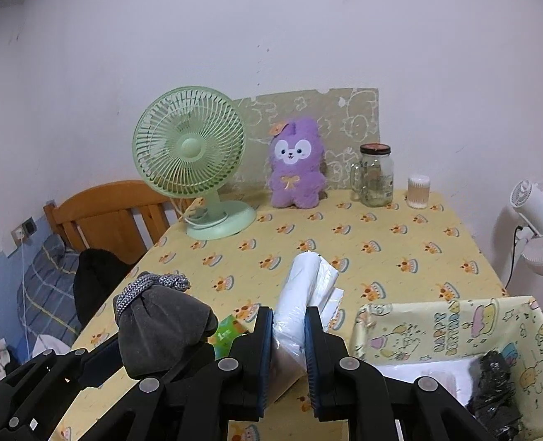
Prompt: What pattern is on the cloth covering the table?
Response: The cloth has small, scattered floral sprigs on a pale cream background.

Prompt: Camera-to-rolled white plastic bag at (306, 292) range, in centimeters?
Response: About 11.9 centimetres

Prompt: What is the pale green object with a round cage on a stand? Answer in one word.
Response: Fan

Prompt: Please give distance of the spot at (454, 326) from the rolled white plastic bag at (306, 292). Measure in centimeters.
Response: About 16.9 centimetres

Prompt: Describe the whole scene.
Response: A table with a light patterned covering stands against a plain pale wall, with a wooden chair to the left. A green fan, a purple stuffed toy and a glass jar are toward the back of the table, and an open box with things inside is at the front right. Black gripper parts reach into view from the bottom, near a crumpled white item.

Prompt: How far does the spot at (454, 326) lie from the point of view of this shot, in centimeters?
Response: About 17.3 centimetres

